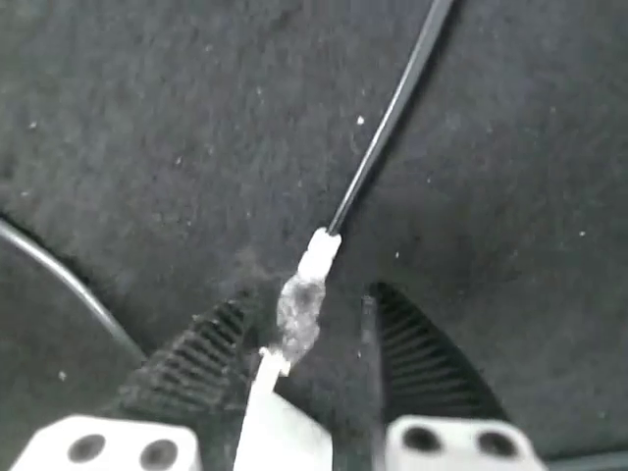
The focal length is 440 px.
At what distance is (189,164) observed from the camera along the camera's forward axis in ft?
0.42

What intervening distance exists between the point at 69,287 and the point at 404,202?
112mm

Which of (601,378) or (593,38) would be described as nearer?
(593,38)

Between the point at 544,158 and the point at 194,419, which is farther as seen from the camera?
the point at 544,158

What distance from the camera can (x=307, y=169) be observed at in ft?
0.42

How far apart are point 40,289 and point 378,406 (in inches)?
4.74

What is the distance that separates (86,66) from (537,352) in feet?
0.53

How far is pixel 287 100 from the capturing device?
0.12m

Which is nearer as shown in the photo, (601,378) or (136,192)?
(136,192)

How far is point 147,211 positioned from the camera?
13.5 centimetres

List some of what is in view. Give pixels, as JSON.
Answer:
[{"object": "small white plug", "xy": [296, 314]}]

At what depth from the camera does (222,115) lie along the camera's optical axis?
0.12 metres

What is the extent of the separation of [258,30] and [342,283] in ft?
0.25

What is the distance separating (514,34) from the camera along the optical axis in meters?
0.11

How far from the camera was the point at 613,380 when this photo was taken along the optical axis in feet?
0.50

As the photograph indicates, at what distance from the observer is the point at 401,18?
0.11 m

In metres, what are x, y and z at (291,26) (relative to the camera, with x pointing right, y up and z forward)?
(-0.004, 0.051, 0.112)

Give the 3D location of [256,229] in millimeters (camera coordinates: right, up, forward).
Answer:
(-16, 0, 136)
